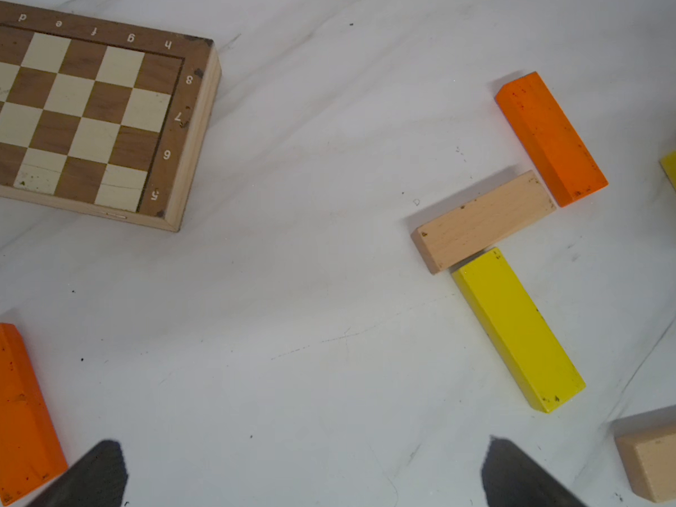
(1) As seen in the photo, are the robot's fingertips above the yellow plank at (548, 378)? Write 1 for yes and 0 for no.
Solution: 0.
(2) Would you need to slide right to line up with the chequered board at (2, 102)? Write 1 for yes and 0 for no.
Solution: 0
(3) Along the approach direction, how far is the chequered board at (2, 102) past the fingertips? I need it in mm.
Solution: 191 mm forward.
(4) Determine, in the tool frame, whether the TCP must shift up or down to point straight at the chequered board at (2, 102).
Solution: You'd move up.
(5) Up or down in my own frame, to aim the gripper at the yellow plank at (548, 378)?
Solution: In the gripper frame, pointing straight at the yellow plank at (548, 378) requires the gripper to move down.
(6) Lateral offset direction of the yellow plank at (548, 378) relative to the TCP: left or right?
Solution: Pretty sure it's right.
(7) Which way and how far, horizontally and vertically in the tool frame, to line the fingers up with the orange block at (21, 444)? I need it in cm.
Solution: Move the gripper 15.5 cm left and 9.4 cm down.
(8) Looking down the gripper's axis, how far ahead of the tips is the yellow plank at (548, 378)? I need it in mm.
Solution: Still 100 mm.
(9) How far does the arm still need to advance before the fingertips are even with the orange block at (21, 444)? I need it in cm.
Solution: Estimated 7.7 cm.
